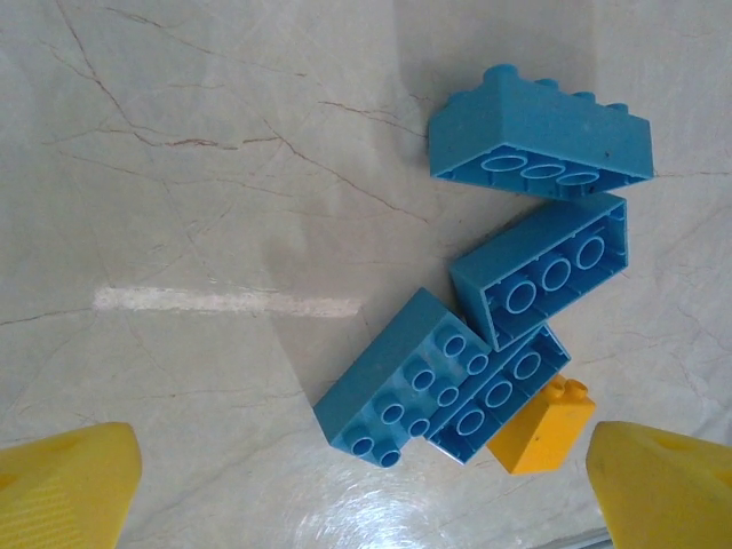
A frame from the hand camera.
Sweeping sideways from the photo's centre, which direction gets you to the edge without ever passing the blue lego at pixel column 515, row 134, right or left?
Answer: left
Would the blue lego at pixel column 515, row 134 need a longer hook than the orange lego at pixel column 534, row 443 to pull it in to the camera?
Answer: no
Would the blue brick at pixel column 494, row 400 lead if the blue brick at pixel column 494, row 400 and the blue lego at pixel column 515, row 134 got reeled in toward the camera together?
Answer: no
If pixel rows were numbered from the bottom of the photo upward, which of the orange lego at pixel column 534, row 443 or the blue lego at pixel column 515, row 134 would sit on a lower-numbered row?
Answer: the orange lego
